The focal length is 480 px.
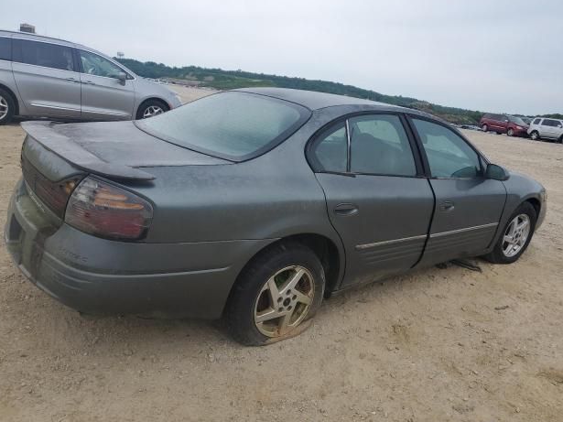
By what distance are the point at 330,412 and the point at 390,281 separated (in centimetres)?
174

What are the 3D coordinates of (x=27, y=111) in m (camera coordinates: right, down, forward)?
(-4.41, -1.74, 8.38)

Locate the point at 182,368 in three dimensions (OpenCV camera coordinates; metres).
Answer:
(-0.52, 0.83, 2.55)

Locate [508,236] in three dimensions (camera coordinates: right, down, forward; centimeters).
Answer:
(214, 24, 450)

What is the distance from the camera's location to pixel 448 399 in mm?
2550

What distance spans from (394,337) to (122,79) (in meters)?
7.50

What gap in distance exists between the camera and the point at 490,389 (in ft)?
8.77

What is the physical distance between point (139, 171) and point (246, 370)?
1199 millimetres

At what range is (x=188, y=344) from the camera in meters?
2.75

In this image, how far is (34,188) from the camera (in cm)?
261

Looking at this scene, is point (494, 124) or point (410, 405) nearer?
point (410, 405)

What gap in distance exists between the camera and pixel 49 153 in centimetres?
250

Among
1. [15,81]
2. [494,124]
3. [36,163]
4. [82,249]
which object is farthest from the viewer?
[494,124]

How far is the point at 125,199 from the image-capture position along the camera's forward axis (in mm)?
2147

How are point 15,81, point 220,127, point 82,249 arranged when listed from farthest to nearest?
point 15,81, point 220,127, point 82,249

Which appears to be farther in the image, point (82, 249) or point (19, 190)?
point (19, 190)

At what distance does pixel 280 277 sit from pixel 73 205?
1198 millimetres

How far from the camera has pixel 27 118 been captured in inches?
359

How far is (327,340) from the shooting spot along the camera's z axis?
297cm

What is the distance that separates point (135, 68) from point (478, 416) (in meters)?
70.5

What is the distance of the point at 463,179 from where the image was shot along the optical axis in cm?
377

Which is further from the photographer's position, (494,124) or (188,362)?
(494,124)

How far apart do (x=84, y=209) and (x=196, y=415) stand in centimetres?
108
